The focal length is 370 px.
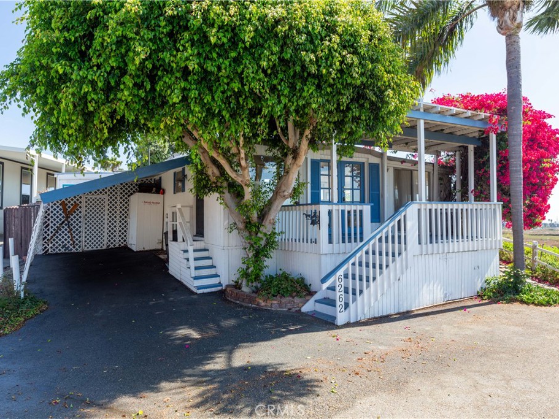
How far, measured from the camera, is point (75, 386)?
393 cm

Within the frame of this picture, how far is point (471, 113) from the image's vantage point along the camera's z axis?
8501 millimetres

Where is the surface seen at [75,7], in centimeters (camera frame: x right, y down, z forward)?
(-277, -275, 506)

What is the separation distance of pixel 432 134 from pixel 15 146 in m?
15.5

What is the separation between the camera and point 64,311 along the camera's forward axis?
6705 mm

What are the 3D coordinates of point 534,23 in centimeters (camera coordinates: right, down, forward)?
(603, -440, 846)

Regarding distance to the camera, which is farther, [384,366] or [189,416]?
[384,366]

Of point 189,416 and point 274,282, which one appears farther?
point 274,282

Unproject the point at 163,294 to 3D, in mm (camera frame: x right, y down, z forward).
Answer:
(-2483, 1817, 7910)

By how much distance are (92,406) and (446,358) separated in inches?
156

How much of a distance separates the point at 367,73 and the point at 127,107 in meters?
3.61

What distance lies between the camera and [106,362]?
4.57 metres

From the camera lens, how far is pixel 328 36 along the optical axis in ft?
17.7

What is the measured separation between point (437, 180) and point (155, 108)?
961 cm

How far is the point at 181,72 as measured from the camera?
197 inches

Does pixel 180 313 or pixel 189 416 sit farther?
pixel 180 313

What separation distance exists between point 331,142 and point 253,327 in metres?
3.84

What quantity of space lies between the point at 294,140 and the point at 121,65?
321 cm

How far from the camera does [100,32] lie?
4667 millimetres

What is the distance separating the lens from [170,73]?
4980 millimetres

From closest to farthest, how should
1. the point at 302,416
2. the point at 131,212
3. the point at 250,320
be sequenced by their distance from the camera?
the point at 302,416 < the point at 250,320 < the point at 131,212

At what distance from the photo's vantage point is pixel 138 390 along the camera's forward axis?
3.80 meters

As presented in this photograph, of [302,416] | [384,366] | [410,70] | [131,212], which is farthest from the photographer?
[131,212]
